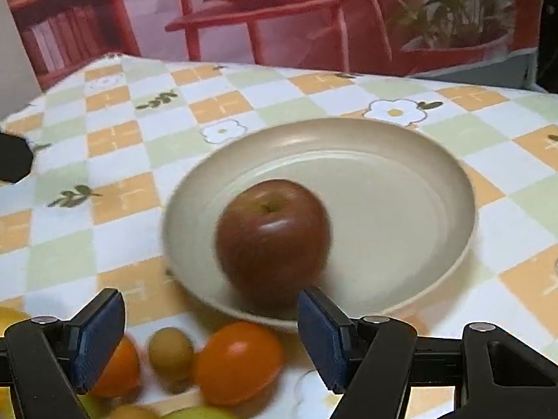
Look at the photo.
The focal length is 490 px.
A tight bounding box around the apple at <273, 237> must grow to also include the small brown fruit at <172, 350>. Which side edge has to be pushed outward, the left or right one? Left
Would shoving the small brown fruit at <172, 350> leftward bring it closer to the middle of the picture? No
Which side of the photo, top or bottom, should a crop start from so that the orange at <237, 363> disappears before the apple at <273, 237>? Bottom
